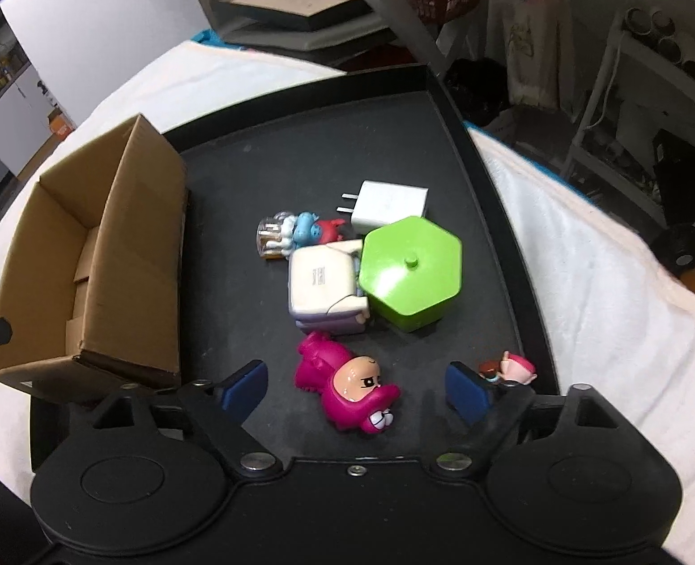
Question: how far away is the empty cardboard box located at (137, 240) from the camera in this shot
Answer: That's 18.0cm.

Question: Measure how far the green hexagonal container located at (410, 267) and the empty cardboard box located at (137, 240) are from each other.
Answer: Looks like 16.5cm.

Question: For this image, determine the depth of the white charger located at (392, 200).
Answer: The depth is 21.3cm.

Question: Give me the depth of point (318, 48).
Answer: Maybe 43.3cm.

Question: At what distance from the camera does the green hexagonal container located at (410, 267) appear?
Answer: I'd estimate 16.3cm.

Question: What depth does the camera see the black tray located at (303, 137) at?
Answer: 28.0cm, roughly.

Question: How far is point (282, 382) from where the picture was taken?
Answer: The camera is 19.5cm from point (282, 382).

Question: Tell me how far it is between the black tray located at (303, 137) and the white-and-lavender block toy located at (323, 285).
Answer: Best guess: 17.2cm.

